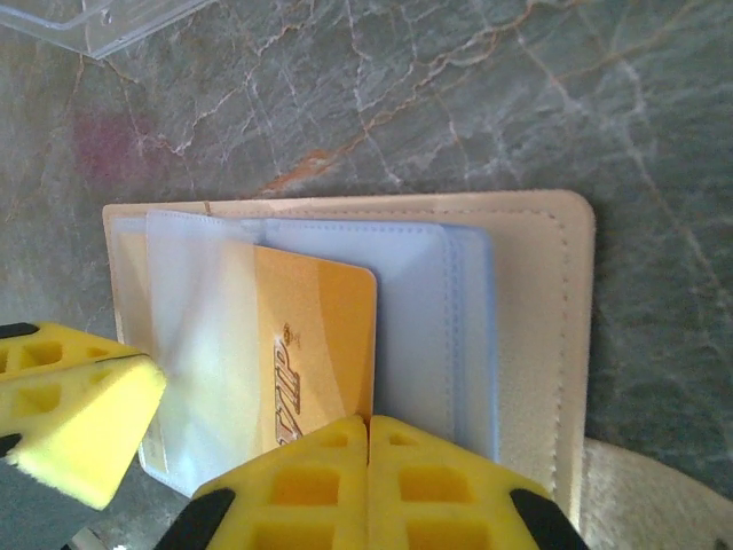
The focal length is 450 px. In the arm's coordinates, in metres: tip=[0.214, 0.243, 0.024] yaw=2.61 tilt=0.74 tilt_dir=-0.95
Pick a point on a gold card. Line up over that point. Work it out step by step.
Gold card: pixel (315, 332)
Spot straight below the gripper: (398, 422)
Error right in the picture ≈ -0.018 m
Error up in the picture ≈ 0.019 m
Picture right, in the arm's axes = (cos(yaw), sin(yaw)) = (cos(2.61), sin(2.61)) = (-0.862, 0.507)
Picture up, in the arm's axes = (-sin(yaw), cos(yaw)) = (-0.507, -0.862)
Move = error right × picture right + error up × picture up = -0.018 × (-0.862, 0.507) + 0.019 × (-0.507, -0.862) = (0.006, -0.026) m
Goal = tip + move = (0.214, 0.243) + (0.006, -0.026) = (0.220, 0.217) m
Length of the move = √(0.006² + (-0.026)²) = 0.027 m
Lined up before the move (within 0.02 m)? 0.027 ≥ 0.02, so no
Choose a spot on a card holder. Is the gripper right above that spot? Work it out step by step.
Card holder: pixel (540, 321)
Spot straight below the gripper: (398, 422)
Error right in the picture ≈ 0.029 m
Error up in the picture ≈ 0.029 m
Picture right, in the arm's axes = (cos(yaw), sin(yaw)) = (cos(2.61), sin(2.61)) = (-0.862, 0.507)
Picture up, in the arm's axes = (-sin(yaw), cos(yaw)) = (-0.507, -0.862)
Move = error right × picture right + error up × picture up = 0.029 × (-0.862, 0.507) + 0.029 × (-0.507, -0.862) = (-0.040, -0.010) m
Goal = tip + move = (0.214, 0.243) + (-0.040, -0.010) = (0.174, 0.233) m
Length of the move = √((-0.040)² + (-0.010)²) = 0.041 m
Lined up (within 0.02 m)? 0.041 ≥ 0.02, so no
